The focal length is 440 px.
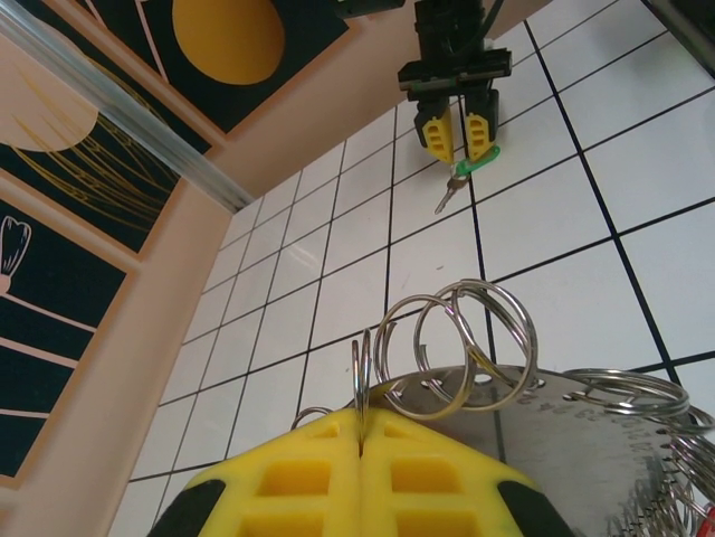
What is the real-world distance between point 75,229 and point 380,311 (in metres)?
0.517

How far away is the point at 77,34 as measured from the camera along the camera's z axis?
2.324ft

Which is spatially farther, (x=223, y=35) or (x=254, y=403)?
(x=223, y=35)

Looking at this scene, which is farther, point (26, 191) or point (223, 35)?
point (223, 35)

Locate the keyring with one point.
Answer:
[363, 375]

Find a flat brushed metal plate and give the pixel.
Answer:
(559, 442)

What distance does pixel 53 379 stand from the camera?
1.872 feet

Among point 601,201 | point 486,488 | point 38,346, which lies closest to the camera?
point 486,488

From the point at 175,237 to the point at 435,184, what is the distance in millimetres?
525

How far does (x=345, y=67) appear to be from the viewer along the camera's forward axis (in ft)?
2.323

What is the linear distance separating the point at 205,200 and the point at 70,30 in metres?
0.344

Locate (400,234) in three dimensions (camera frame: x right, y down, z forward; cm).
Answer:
(4.8, -3.9, 47.4)

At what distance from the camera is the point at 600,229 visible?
1.036 feet

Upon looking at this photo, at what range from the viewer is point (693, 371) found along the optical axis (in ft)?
0.759

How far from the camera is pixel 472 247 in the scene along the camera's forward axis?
0.390 metres

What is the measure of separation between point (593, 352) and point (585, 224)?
10.5cm

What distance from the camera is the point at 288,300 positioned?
549mm

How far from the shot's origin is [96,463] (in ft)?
1.872

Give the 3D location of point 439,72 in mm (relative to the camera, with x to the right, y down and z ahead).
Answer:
(74, -175, 387)
